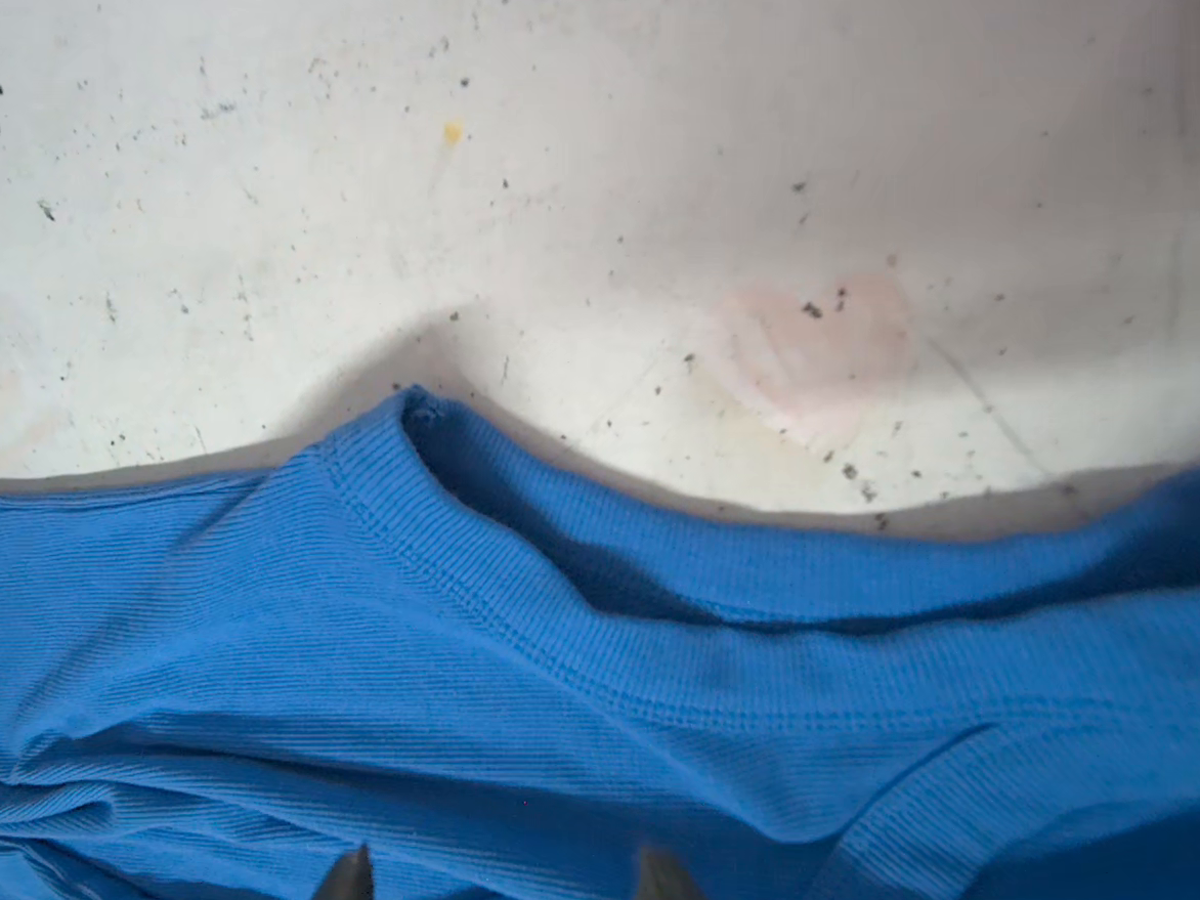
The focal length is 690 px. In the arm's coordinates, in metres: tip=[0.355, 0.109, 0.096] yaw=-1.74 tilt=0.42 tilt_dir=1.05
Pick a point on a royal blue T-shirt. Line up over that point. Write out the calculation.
Royal blue T-shirt: at (1073, 801)
Where the gripper would land: (620, 632)
Offset right in the picture ≈ 0.093 m
Offset up in the picture ≈ -0.024 m
Picture right, in the arm's axes = (cos(yaw), sin(yaw)) = (cos(-1.74), sin(-1.74)) = (-0.168, -0.986)
Picture up, in the arm's axes = (-sin(yaw), cos(yaw)) = (0.986, -0.168)
Move = offset right * picture right + offset up * picture up = 0.093 * (-0.168, -0.986) + (-0.024) * (0.986, -0.168) = (-0.039, -0.088) m
Goal = tip + move = (0.355, 0.109) + (-0.039, -0.088) = (0.316, 0.021) m
Length of the move = sqrt((-0.039)^2 + (-0.088)^2) = 0.096 m
Lined up before moving (within 0.02 m)? 0.096 >= 0.02, so no
